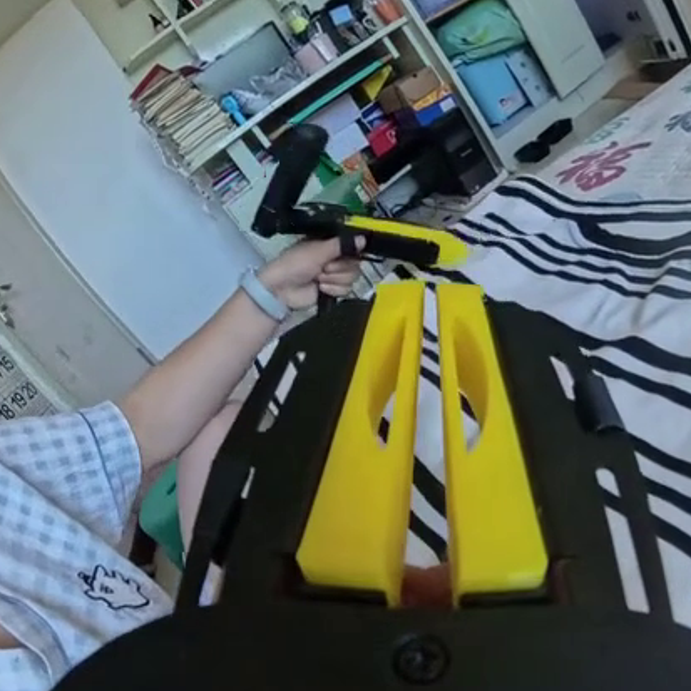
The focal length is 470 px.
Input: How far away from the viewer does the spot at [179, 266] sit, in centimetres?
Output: 240 centimetres
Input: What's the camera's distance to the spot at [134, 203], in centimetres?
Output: 224 centimetres
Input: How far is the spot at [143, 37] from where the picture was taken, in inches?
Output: 75 inches
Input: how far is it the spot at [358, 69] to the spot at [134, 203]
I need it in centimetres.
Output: 130 centimetres
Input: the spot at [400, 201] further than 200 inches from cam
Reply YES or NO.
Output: NO
